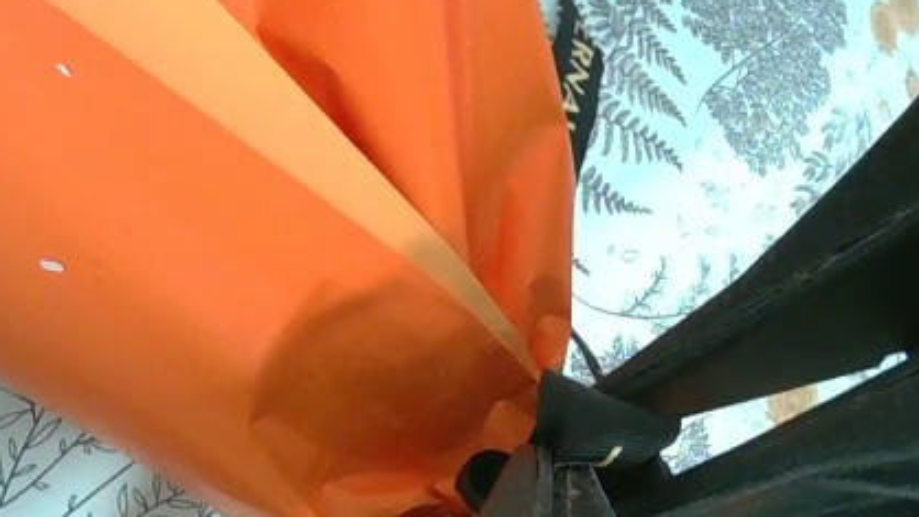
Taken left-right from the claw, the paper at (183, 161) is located 63 mm left.
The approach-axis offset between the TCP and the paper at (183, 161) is 37 mm.
